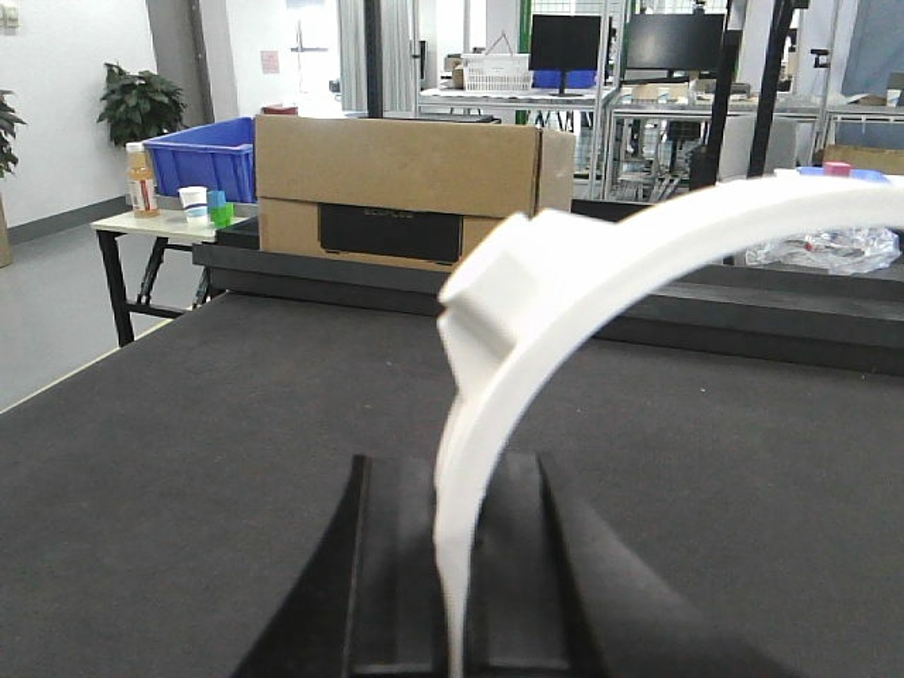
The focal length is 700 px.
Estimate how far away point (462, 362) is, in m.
0.10
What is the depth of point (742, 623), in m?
0.52
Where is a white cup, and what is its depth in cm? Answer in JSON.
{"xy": [192, 197], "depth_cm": 169.2}
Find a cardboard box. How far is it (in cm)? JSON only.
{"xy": [406, 194], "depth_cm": 102.5}
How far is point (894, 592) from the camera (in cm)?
54.0
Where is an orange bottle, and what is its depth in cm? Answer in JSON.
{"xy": [143, 184], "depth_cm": 172.3}
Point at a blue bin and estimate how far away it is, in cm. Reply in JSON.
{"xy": [212, 156], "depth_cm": 173.4}
